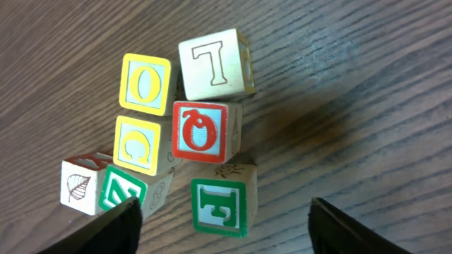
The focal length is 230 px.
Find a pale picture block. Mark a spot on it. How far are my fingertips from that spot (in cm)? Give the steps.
Where the fingertips would meet: at (223, 210), depth ≈ 9.5 cm
Pale picture block: at (215, 57), depth ≈ 10.8 cm
Ahead = object depth - fingertip depth = 10.8 - 9.5 = 1.3 cm
Right of the fingertips ≈ -0.4 cm
Down from the fingertips ≈ -6.7 cm
Straight-line distance = √(ahead² + right² + down²) = √(1.3² + (-0.4)² + (-6.7)²) = 6.8 cm
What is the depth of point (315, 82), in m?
0.123
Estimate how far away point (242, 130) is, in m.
0.139
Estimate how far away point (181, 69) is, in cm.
12.5
